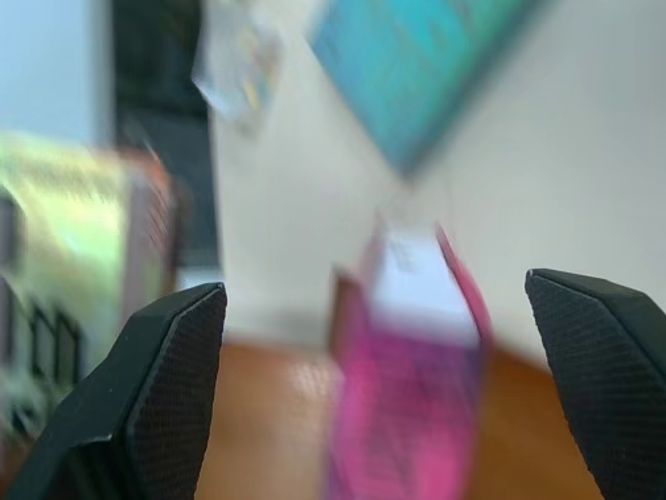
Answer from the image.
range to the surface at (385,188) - 41.3 centimetres
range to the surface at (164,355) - 7.3 centimetres
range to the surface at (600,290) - 8.5 centimetres
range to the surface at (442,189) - 36.8 centimetres
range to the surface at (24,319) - 20.0 centimetres
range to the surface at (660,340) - 7.2 centimetres
